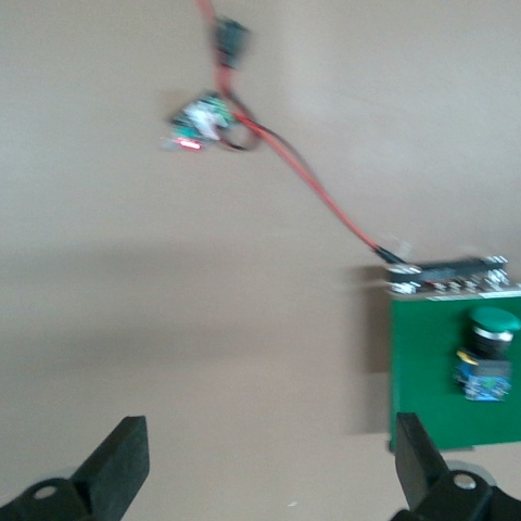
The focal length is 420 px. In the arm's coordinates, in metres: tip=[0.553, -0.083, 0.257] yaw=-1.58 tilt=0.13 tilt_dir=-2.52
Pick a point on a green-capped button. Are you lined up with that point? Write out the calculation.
Green-capped button: pixel (491, 319)
Where the gripper would land: (270, 276)
Offset right in the picture: about 0.196 m
Offset up in the picture: about -0.030 m
Picture right, in the arm's axes = (cos(yaw), sin(yaw)) = (cos(-1.58), sin(-1.58)) = (-0.009, -1.000)
Picture up, in the arm's axes = (-sin(yaw), cos(yaw)) = (1.000, -0.009)
Move = offset right * picture right + offset up * picture up = 0.196 * (-0.009, -1.000) + (-0.030) * (1.000, -0.009) = (-0.032, -0.196) m
Goal = tip + move = (0.553, -0.083) + (-0.032, -0.196) = (0.521, -0.279) m
Length of the move = sqrt((-0.032)^2 + (-0.196)^2) = 0.199 m
Lined up (within 0.02 m)? 0.199 >= 0.02, so no
